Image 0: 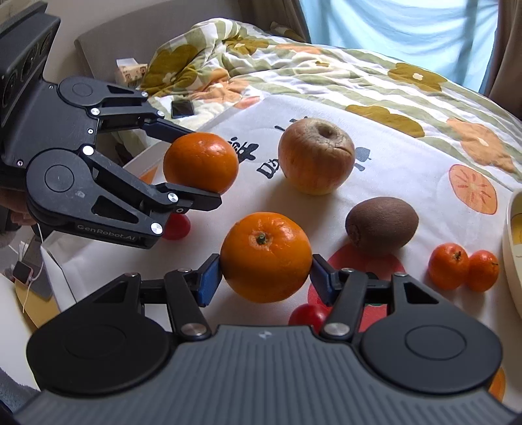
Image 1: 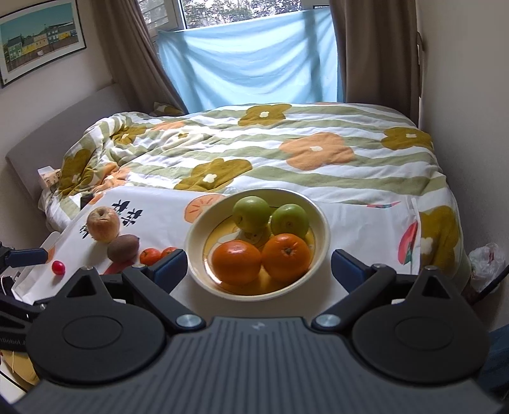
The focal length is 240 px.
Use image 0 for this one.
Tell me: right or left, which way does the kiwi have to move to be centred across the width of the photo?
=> left
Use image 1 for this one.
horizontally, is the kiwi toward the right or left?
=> left
